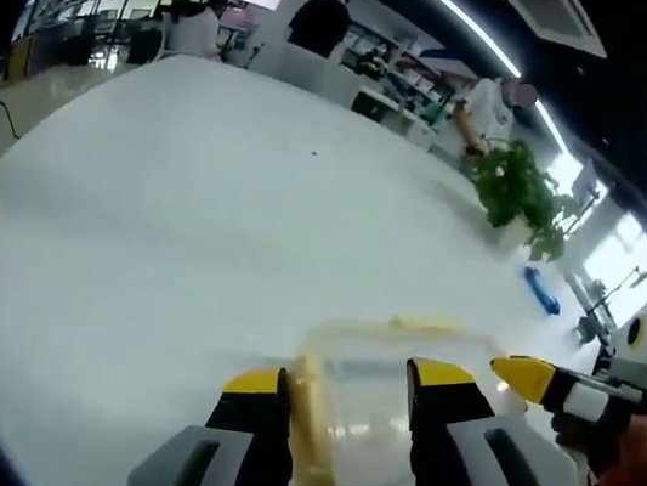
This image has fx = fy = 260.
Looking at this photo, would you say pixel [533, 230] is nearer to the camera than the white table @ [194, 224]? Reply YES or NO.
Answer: NO.
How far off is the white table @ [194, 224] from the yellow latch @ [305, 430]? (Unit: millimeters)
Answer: roughly 194 mm
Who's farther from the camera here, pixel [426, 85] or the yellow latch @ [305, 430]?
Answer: Pixel [426, 85] is further away.
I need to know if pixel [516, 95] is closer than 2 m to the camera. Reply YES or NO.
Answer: YES.
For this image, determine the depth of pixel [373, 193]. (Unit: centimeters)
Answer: I'd estimate 43.6 cm.
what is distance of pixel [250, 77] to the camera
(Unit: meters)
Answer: I'd estimate 0.722 m.
